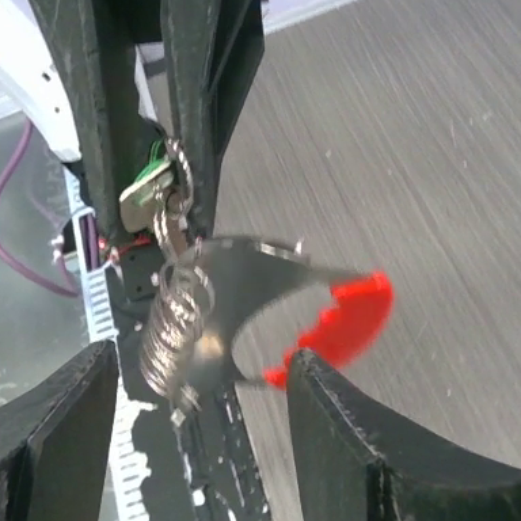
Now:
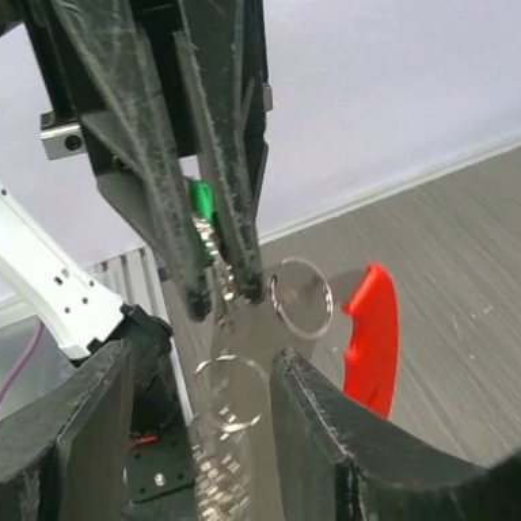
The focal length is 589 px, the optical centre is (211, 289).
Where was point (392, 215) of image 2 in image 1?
[398, 6]
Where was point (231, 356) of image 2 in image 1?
moved
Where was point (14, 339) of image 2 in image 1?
out of view
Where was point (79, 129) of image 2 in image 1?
out of view
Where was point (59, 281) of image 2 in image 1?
[46, 77]
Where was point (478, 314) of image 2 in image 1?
[476, 119]
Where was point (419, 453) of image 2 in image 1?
on the gripper
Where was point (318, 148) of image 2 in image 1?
out of view
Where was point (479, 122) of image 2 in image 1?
out of view
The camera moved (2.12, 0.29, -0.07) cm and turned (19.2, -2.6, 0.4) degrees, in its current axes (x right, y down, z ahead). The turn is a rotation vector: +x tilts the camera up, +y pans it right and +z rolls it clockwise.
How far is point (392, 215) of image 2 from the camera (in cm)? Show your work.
Match in image 1: (398, 6)
Lens distortion: small
With the camera's turn undone = (398, 6) rotated by (-19.2, 2.6, -0.4) degrees = (408, 219)
Parallax in x = 408 - 392 = 16 px
Pixels from centre = 408 - 211 = 197 px
Depth = (focal length · move right - pixels from centre · move ahead) / parallax = (589 · 2.12 - 197 · (-0.07)) / 16 = (1248.68 - (-13.79)) / 16 = 1262.47 / 16 = 78.9 cm
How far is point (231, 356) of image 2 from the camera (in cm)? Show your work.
Match in image 1: it moved, so can't triangulate
Depth ≈ 14.5 cm
